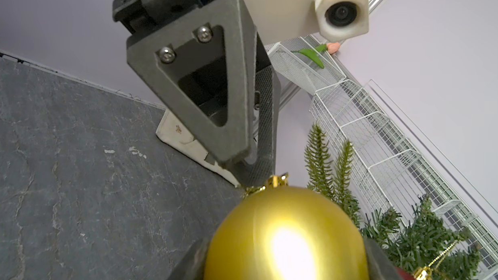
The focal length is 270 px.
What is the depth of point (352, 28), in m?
0.142
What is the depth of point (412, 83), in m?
0.683
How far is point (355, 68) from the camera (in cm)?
81.3
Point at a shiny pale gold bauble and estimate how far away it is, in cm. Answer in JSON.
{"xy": [285, 274], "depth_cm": 6.8}
